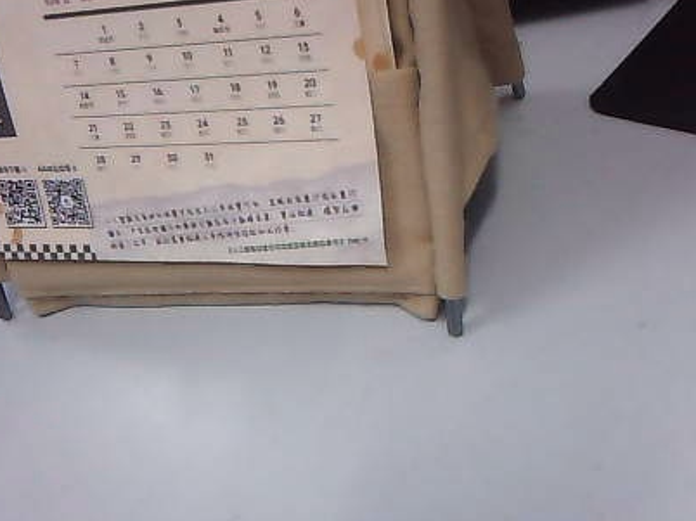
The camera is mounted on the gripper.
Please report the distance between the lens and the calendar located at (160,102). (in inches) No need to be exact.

10 in

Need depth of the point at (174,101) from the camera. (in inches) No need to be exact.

10 in

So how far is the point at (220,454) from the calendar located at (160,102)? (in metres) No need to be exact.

0.11 m

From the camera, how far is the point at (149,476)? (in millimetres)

248 mm

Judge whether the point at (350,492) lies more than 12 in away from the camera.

No

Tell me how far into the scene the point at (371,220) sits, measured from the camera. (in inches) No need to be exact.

10 in

